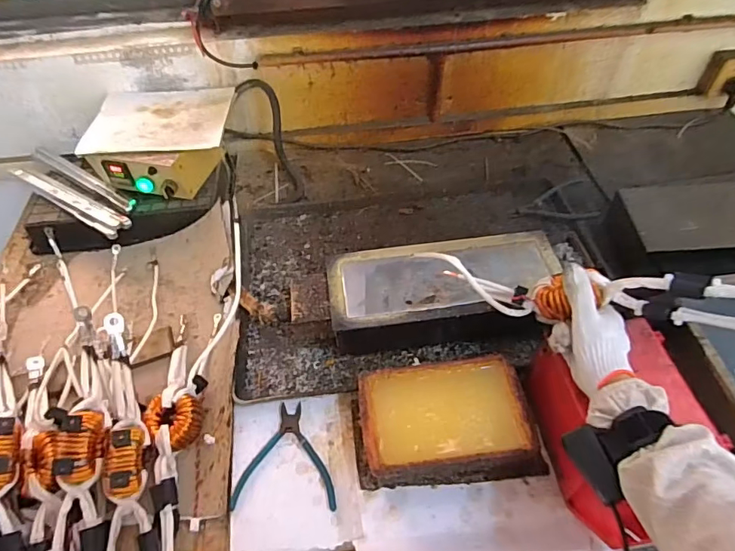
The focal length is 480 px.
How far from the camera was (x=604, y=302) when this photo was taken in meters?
0.564

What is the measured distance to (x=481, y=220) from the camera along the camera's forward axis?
90.6cm

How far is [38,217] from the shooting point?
0.901 meters

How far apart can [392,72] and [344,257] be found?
483 millimetres

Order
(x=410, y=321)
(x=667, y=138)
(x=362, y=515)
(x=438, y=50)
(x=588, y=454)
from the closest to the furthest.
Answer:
(x=588, y=454)
(x=362, y=515)
(x=410, y=321)
(x=438, y=50)
(x=667, y=138)

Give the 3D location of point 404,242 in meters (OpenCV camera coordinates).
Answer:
(0.066, -0.059, 0.872)

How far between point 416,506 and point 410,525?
0.89 inches

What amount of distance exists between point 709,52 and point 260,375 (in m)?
1.171

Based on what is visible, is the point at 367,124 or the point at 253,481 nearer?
the point at 253,481

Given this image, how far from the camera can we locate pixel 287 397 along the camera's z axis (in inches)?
26.85

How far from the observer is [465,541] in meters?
0.532

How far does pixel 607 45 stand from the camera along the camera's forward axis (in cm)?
103.1

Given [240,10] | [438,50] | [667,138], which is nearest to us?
[240,10]

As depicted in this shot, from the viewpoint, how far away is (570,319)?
1.829 feet

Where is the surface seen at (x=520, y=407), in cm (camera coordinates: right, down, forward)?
(18.7, 16.1, 59.3)

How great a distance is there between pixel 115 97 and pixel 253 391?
2.294 ft

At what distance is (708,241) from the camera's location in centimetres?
80.0

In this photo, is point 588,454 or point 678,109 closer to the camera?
point 588,454

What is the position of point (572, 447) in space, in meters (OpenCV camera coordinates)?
(0.204, 0.172, 0.483)

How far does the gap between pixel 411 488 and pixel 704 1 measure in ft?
3.593

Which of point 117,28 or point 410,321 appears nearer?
point 410,321

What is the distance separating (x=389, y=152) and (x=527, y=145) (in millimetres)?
307

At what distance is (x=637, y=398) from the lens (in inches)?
18.14
